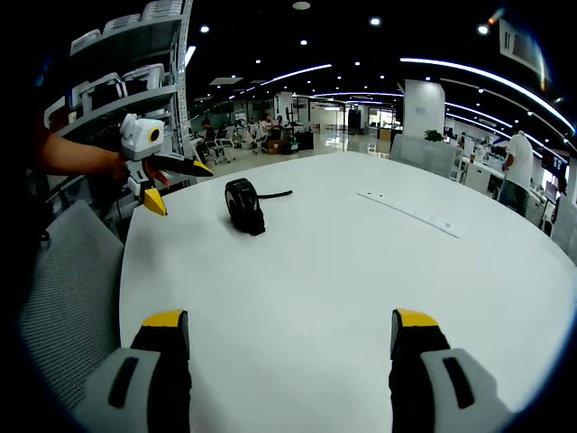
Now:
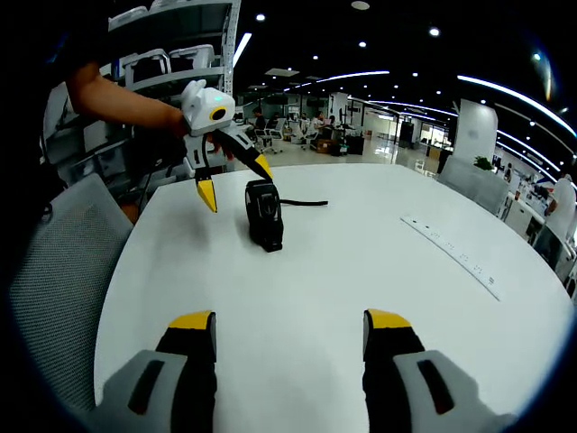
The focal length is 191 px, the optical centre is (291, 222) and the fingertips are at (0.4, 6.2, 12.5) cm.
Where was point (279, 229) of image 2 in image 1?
[260, 216]
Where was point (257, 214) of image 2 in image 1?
[240, 206]
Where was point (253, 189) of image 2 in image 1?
[234, 187]
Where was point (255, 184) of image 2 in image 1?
[234, 183]
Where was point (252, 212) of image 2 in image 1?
[235, 206]
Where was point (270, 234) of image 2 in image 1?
[253, 221]
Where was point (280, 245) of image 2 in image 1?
[263, 228]
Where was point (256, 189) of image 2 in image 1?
[236, 187]
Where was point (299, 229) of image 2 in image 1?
[274, 215]
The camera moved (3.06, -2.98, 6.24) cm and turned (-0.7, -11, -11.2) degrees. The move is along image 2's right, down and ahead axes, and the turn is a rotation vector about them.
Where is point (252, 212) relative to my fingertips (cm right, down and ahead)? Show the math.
Match in image 1: (235, 206)
Lens distortion: small
Corrected for the turn = (235, 206) rotated by (0.7, 11, 11.2) degrees = (277, 198)
Shift in x = 277 - 252 = 25 px
Pixels from centre = 277 - 291 = -14 px
Depth = (focal length · move right - pixels from centre · move ahead) / shift = (191 · 3.06 - (-14) · 6.24) / 25 = (584.46 - (-87.36)) / 25 = 671.82 / 25 = 26.9 cm
Right of the camera = (x - centre x) · depth / focal length = (252 - 291) · 26.9 / 191 = -5.5 cm
Down from the camera = (y - centre y) · depth / focal length = (212 - 222) · 26.9 / 191 = -1.4 cm
From the fingertips = (right, down, depth) - fingertips = (-5.5, -1.4, 26.9) - (0.4, 6.2, 12.5) = (-5.9, -7.6, 14.4) cm
Between the fingers? no
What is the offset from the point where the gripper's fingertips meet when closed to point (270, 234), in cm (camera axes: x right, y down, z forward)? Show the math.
Match in image 1: (253, 221)
Lens distortion: small
Corrected for the turn = (253, 221) rotated by (0.7, 11, 11.2) degrees = (291, 215)
Shift in x = 291 - 270 = 21 px
Pixels from centre = 291 - 291 = 0 px
Depth = (focal length · move right - pixels from centre · move ahead) / shift = (191 · 3.06 - 0 · 6.24) / 21 = (584.46 - 0) / 21 = 584.46 / 21 = 27.8 cm
Right of the camera ≈ -3.2 cm
Down from the camera ≈ 1.6 cm
From the fingertips = (right, down, depth) - fingertips = (-3.2, 1.6, 27.8) - (0.4, 6.2, 12.5) = (-3.6, -4.6, 15.3) cm
Between the fingers? no
